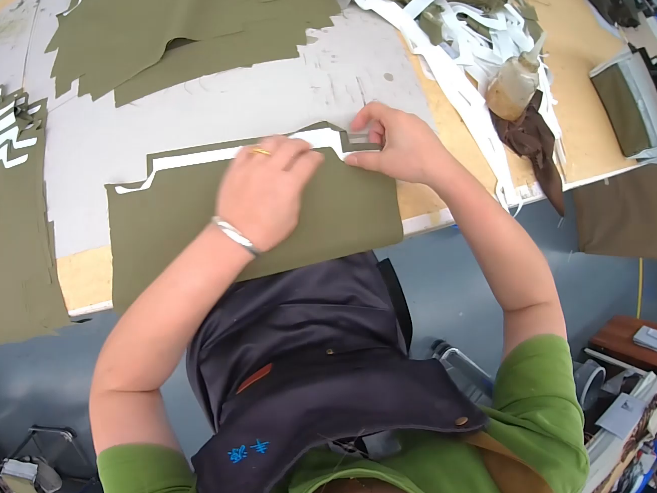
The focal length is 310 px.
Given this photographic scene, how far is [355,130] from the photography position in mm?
352

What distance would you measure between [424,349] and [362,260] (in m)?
0.843

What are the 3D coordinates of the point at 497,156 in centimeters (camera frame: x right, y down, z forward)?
(25.9, -13.2, 40.3)

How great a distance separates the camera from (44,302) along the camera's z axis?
0.280 metres

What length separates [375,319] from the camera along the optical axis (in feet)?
1.510

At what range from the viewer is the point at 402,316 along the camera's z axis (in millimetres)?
471

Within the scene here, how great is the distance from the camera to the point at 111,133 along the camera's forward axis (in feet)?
0.998

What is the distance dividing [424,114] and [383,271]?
263 millimetres

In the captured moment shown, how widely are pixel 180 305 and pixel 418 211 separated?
291 mm

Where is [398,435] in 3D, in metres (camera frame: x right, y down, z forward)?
(0.068, 0.163, 0.231)

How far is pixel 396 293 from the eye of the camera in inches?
19.51

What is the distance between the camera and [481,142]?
1.306ft

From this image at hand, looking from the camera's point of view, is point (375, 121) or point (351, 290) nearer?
point (375, 121)

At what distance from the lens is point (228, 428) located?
0.255 m

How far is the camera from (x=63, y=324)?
0.945 ft

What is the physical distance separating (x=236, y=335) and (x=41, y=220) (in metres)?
0.332

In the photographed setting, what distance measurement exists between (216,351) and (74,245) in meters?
0.258

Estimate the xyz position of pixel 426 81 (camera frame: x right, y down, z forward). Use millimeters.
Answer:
(150, -235, 389)

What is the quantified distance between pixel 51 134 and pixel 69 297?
0.239 metres

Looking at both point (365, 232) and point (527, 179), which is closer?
point (365, 232)
